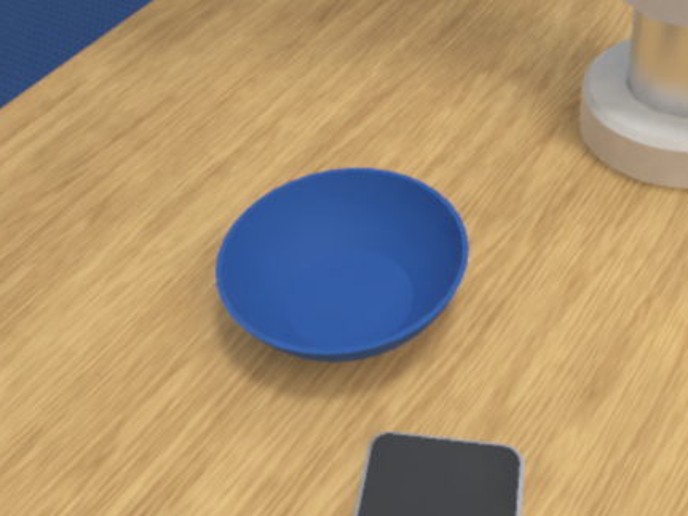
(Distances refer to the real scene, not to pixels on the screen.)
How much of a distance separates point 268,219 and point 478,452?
7.00 inches

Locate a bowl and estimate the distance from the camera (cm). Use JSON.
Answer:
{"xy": [342, 264], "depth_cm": 50.2}

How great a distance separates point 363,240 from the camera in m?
0.507

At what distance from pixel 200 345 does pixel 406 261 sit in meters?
0.124

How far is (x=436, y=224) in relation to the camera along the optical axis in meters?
0.480

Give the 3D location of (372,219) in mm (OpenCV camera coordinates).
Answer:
(17, -22, 506)

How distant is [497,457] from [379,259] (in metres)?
0.142

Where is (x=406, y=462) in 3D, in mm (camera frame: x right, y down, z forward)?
(28, 94, 406)

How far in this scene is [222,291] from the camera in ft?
1.472

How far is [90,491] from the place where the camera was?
0.426 m

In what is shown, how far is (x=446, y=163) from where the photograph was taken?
21.91 inches

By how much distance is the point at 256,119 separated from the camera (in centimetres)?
61.6

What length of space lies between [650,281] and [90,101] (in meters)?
0.424

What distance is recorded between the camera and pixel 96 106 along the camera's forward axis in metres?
0.654

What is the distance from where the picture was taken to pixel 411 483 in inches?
15.69
